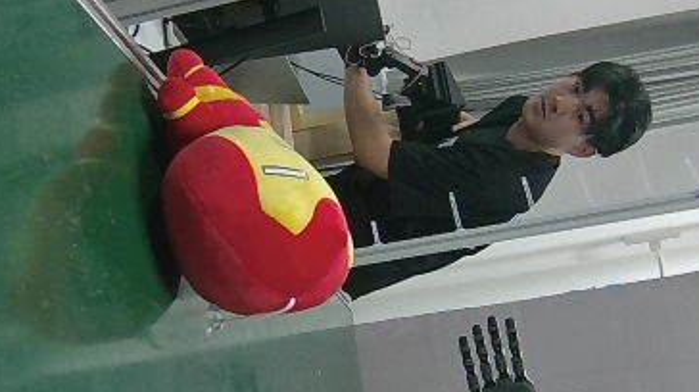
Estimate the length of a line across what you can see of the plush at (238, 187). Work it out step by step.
Physical span: about 10.5 cm
Endpoints: (176, 251), (284, 142)
Span in the image = sqrt((284 - 176)^2 + (251 - 142)^2) = 153 px
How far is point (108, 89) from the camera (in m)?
0.511
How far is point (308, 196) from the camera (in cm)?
57.4
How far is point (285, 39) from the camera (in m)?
1.320
